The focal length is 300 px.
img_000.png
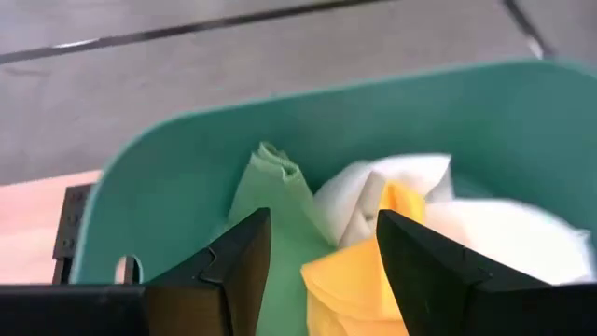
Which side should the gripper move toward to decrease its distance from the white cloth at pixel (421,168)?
right
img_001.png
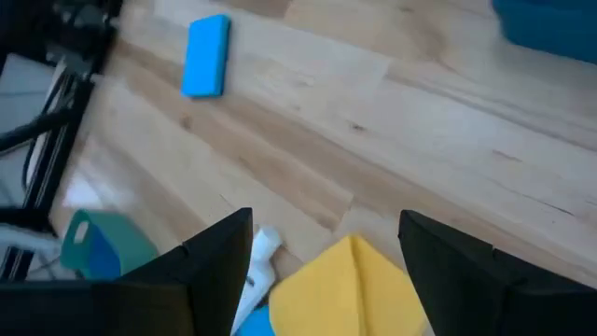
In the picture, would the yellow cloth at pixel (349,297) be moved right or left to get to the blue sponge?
left
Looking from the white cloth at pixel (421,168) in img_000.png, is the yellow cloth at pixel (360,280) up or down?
down
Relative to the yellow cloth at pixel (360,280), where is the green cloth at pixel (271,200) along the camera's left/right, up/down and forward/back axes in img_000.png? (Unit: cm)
4.9 cm left, 3.8 cm up and 3.6 cm forward
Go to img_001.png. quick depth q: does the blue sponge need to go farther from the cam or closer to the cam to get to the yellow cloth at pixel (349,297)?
closer
